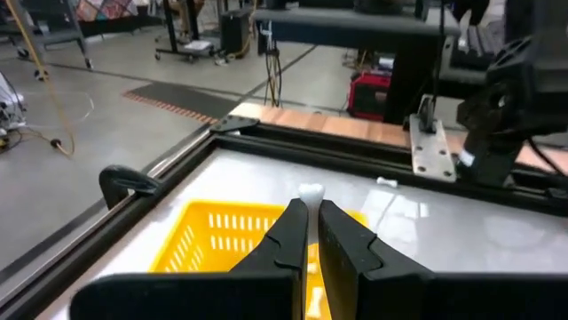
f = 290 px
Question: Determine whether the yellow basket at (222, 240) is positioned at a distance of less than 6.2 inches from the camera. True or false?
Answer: False.

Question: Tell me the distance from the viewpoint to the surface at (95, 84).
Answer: About 122.6 inches.

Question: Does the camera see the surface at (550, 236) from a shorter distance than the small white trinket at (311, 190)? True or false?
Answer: False.

